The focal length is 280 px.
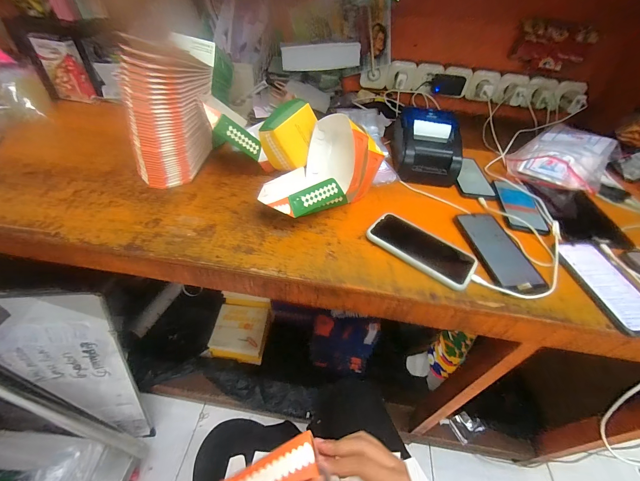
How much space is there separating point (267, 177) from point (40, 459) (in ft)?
2.760

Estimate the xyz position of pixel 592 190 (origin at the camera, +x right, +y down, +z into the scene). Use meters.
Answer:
(0.579, -0.106, 0.601)

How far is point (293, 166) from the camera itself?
0.557 metres

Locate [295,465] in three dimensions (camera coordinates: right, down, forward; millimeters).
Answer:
(-22, 197, 248)

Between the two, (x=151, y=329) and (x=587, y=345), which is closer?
(x=587, y=345)

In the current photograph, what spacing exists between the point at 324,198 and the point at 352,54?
0.574 metres

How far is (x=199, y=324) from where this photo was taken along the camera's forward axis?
1123 mm

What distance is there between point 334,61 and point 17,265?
1.022m

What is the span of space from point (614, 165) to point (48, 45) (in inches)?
57.56

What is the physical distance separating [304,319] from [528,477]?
35.81 inches

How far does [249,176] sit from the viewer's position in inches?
23.41

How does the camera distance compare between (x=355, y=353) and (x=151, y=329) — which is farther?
(x=151, y=329)

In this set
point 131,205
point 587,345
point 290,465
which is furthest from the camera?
point 131,205

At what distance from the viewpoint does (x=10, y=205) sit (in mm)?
479

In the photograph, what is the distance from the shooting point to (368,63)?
88.6cm

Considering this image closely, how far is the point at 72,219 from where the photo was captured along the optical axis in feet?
1.533

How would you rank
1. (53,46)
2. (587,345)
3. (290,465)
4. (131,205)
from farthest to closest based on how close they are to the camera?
(53,46), (131,205), (587,345), (290,465)

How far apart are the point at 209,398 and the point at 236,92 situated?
3.156ft

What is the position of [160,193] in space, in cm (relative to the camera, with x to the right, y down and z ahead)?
(-30.2, -8.9, 53.4)

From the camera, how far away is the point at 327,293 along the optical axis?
1.401 ft

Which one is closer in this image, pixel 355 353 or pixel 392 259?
pixel 392 259

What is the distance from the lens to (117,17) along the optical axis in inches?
33.55

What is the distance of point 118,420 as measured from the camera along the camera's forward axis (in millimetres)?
913
